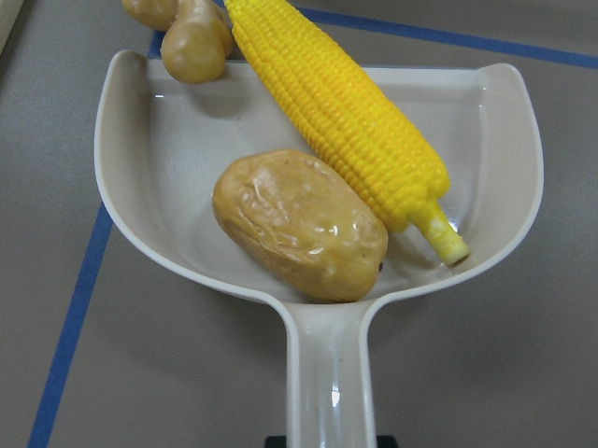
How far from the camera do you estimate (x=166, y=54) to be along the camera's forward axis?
23.6cm

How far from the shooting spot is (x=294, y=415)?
133mm

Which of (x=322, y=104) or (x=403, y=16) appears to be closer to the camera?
(x=322, y=104)

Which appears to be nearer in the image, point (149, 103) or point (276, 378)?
point (276, 378)

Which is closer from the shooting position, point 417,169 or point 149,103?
point 417,169

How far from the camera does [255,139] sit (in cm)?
25.4

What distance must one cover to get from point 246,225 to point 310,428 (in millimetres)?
96

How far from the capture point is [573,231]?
0.252m

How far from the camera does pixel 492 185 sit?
247mm

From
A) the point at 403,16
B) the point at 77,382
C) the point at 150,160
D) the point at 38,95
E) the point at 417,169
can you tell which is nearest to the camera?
the point at 417,169

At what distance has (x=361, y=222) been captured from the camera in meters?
0.194

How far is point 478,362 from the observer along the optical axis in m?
0.230

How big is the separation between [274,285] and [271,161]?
0.209ft

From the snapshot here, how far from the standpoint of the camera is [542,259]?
0.247 metres

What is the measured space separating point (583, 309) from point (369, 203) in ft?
0.459

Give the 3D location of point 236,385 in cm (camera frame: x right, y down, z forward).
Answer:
(-3.2, 8.2, 22.4)

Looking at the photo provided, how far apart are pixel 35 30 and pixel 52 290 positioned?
6.90 inches

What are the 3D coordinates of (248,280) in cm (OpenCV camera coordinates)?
(-2.7, 2.8, 22.7)

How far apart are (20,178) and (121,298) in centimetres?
9.6

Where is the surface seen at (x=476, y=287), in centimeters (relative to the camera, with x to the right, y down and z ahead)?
(9.9, 3.4, 24.2)

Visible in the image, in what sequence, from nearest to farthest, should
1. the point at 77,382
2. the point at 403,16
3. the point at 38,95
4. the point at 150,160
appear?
the point at 77,382
the point at 150,160
the point at 38,95
the point at 403,16

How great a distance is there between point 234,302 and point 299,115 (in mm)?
106

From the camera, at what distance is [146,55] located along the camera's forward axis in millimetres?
280
